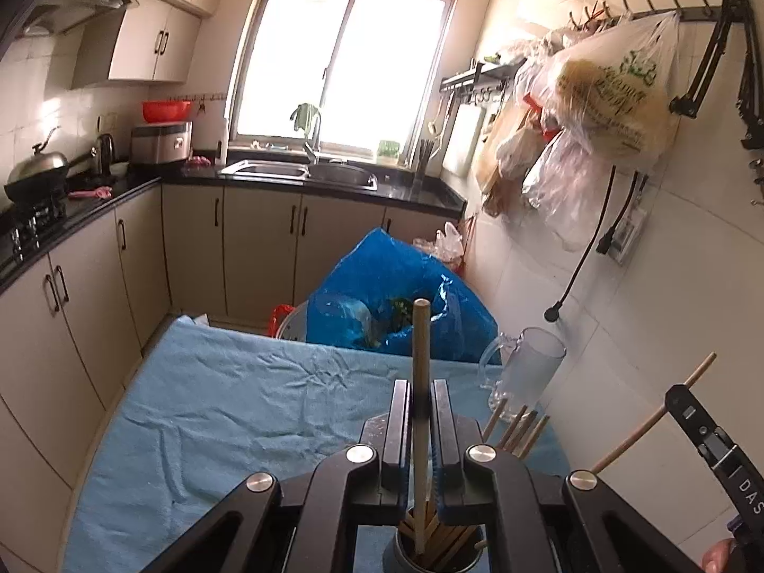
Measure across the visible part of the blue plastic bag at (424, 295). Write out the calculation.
Actual span ≈ 39.6 cm
Endpoints: (323, 283), (482, 303)
Span in the image = √((482 - 323)² + (303 - 283)²) = 160 px
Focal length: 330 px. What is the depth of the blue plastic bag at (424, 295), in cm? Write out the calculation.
Distance = focal length × actual span / span in the image = 330 × 39.6 / 160 = 81.7 cm
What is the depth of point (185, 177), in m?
1.09
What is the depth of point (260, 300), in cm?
146.9
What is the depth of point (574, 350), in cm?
65.5
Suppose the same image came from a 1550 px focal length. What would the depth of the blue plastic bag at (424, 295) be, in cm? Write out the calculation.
Distance = focal length × actual span / span in the image = 1550 × 39.6 / 160 = 383.6 cm
